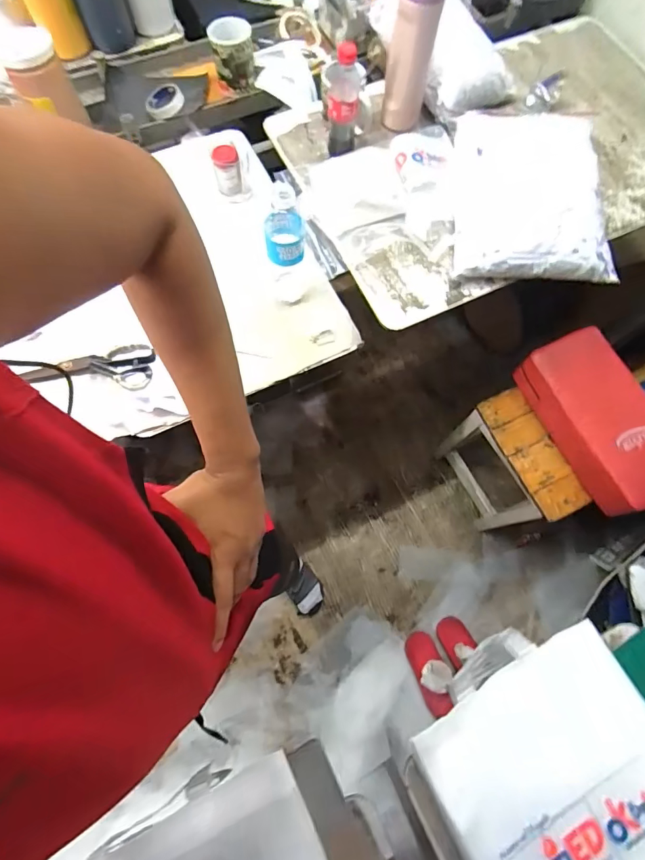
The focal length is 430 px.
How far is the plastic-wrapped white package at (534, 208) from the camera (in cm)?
78.3
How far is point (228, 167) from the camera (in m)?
0.78
